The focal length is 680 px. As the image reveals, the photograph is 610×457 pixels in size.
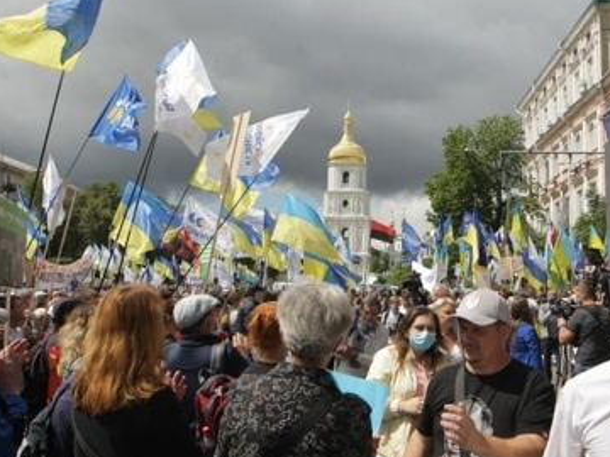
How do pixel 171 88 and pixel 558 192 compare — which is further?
pixel 558 192

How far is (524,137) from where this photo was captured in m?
60.2

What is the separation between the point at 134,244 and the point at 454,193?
38.5 meters

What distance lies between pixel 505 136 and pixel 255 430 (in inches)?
2149

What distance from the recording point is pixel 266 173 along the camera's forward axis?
1269 centimetres

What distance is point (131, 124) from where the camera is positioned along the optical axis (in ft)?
35.2

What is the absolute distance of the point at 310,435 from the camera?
2311 mm

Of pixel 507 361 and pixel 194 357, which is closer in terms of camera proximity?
pixel 507 361

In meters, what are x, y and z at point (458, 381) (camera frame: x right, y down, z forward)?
(0.66, 0.66, 2.88)

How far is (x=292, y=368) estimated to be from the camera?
2.47m

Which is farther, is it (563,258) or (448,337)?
(563,258)

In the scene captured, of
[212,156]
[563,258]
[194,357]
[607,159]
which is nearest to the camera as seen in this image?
[194,357]

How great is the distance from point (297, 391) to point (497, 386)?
97cm

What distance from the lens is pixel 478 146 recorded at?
53276mm

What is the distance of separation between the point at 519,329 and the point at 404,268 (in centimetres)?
6398

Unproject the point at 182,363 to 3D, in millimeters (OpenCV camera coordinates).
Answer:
(-700, 776, 3984)

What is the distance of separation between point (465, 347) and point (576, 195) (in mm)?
47487

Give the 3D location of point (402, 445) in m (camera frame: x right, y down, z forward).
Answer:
(0.60, 1.33, 4.12)

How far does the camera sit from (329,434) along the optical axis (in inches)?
91.6

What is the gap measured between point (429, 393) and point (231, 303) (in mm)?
8626

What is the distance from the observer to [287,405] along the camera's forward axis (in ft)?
7.69

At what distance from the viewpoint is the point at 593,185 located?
40835 mm

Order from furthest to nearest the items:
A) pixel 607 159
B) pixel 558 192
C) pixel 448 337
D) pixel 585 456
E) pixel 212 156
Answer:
pixel 558 192 > pixel 607 159 > pixel 212 156 > pixel 448 337 > pixel 585 456
